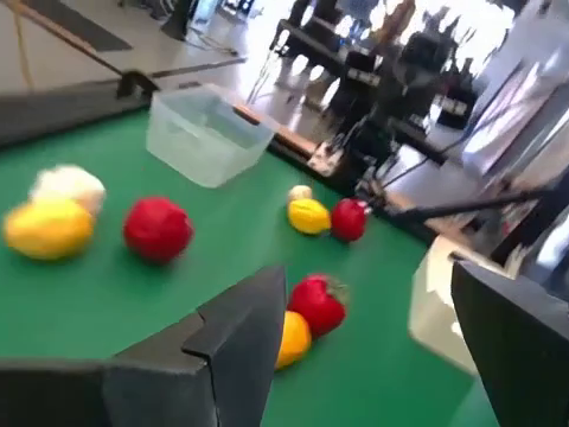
Q1. If the yellow lemon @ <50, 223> were packed so it is in the same image column as the red fruit @ <158, 230>, would that mean pushing it left? Answer in JSON.
A1. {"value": "no"}

Q2. Which direction, left or right from the camera's perspective, does the red fruit @ <158, 230> travel if someone pushes it directly toward the yellow lemon? Answer in JSON.
A2. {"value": "left"}

